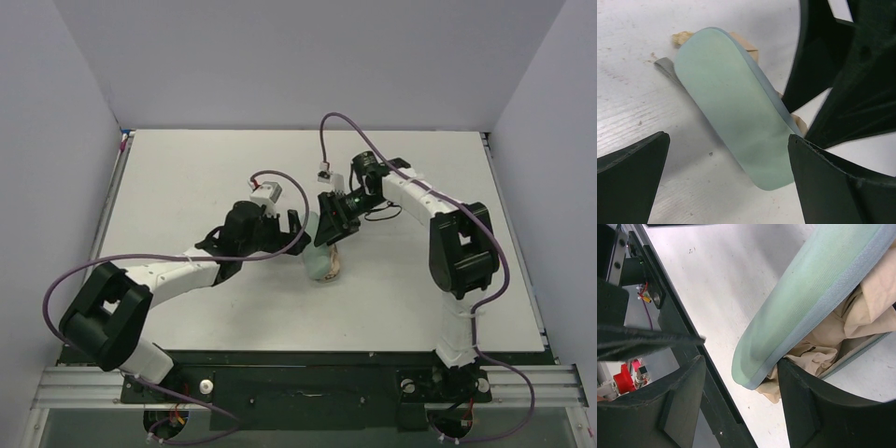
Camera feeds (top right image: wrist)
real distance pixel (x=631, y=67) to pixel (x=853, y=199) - 9.0in.
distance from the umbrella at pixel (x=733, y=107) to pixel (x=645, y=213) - 4.2in.
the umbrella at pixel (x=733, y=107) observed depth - 7.3in.
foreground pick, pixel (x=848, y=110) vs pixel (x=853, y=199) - Pixel (x=853, y=199).
